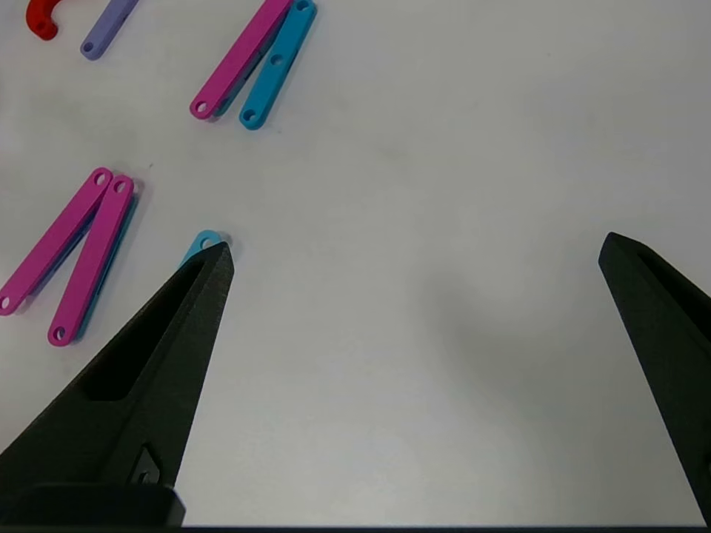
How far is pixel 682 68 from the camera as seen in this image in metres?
0.303

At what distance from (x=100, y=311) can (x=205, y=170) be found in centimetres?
12.5

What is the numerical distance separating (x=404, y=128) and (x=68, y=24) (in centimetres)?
33.5

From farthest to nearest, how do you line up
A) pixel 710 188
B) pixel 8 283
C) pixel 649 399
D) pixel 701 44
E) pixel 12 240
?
pixel 12 240
pixel 8 283
pixel 701 44
pixel 710 188
pixel 649 399

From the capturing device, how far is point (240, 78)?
1.224ft

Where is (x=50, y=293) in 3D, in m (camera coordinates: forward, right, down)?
(0.365, -0.225, 0.020)

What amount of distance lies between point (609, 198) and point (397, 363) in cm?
16.6

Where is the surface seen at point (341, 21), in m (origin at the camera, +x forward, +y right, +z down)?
(0.376, -0.010, -0.190)

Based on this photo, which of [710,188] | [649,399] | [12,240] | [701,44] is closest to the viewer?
[649,399]

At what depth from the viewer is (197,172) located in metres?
0.366

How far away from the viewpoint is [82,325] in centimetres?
35.0

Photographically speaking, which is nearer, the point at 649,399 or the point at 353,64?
the point at 649,399

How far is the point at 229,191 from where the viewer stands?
35.4cm

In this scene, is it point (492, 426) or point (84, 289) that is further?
point (84, 289)

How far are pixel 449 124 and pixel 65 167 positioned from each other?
1.000ft

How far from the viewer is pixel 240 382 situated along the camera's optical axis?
310 millimetres

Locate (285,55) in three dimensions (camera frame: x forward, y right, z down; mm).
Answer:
(369, -52, -159)

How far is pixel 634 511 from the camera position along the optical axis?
23.8 cm

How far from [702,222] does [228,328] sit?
0.301 meters

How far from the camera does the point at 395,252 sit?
0.311 metres

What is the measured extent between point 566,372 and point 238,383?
7.82 inches

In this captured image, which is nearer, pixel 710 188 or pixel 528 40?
pixel 710 188

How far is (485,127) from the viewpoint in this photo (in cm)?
32.2
